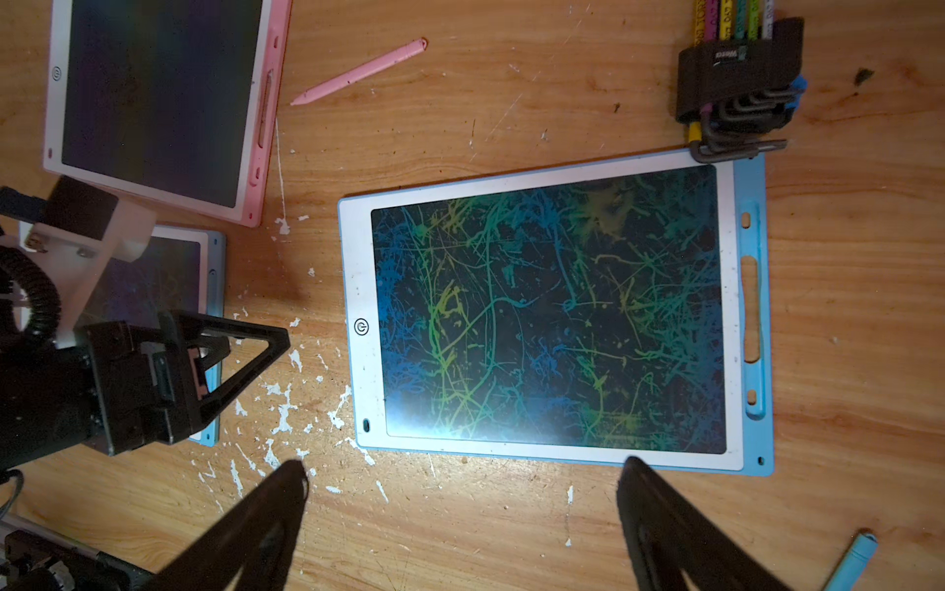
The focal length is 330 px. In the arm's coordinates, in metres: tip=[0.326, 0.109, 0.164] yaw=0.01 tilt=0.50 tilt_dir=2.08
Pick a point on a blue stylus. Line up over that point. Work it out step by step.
Blue stylus: pixel (851, 567)
Going straight down, the gripper lands at: (518, 362)
Offset right in the image ≈ 0.192 m
Offset up in the image ≈ -0.100 m
Image right, in the arm's axes = (cos(yaw), sin(yaw)) = (cos(0.01), sin(0.01)) = (1.000, 0.010)
Image up, in the arm's axes = (-sin(yaw), cos(yaw)) = (-0.010, 1.000)
Move = offset right · image right + offset up · image up = 0.192 · (1.000, 0.010) + (-0.100) · (-0.010, 1.000) = (0.193, -0.098) m
Target = tip + move = (0.326, 0.109) + (0.193, -0.098) = (0.519, 0.011) m
Distance to move = √(0.193² + (-0.098)²) = 0.216 m
Lined up before the move (within 0.02 m)? 0.216 ≥ 0.02, so no
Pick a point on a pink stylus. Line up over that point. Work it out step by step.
Pink stylus: pixel (415, 48)
Going straight down, the gripper lands at: (518, 362)
Offset right in the image ≈ -0.078 m
Offset up in the image ≈ 0.214 m
Image right, in the arm's axes = (cos(yaw), sin(yaw)) = (cos(0.01), sin(0.01)) = (1.000, 0.010)
Image up, in the arm's axes = (-sin(yaw), cos(yaw)) = (-0.010, 1.000)
Move = offset right · image right + offset up · image up = -0.078 · (1.000, 0.010) + 0.214 · (-0.010, 1.000) = (-0.080, 0.213) m
Target = tip + move = (0.326, 0.109) + (-0.080, 0.213) = (0.246, 0.322) m
Distance to move = √((-0.080)² + 0.213²) = 0.228 m
Lined up before the move (within 0.02 m)? 0.228 ≥ 0.02, so no
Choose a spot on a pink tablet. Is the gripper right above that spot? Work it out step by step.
Pink tablet: pixel (165, 72)
Going straight down, the gripper lands at: (518, 362)
Offset right in the image ≈ -0.330 m
Offset up in the image ≈ 0.233 m
Image right, in the arm's axes = (cos(yaw), sin(yaw)) = (cos(0.01), sin(0.01)) = (1.000, 0.010)
Image up, in the arm's axes = (-sin(yaw), cos(yaw)) = (-0.010, 1.000)
Move = offset right · image right + offset up · image up = -0.330 · (1.000, 0.010) + 0.233 · (-0.010, 1.000) = (-0.332, 0.230) m
Target = tip + move = (0.326, 0.109) + (-0.332, 0.230) = (-0.006, 0.339) m
Distance to move = √((-0.332)² + 0.230²) = 0.404 m
Lined up (within 0.02 m)? 0.404 ≥ 0.02, so no
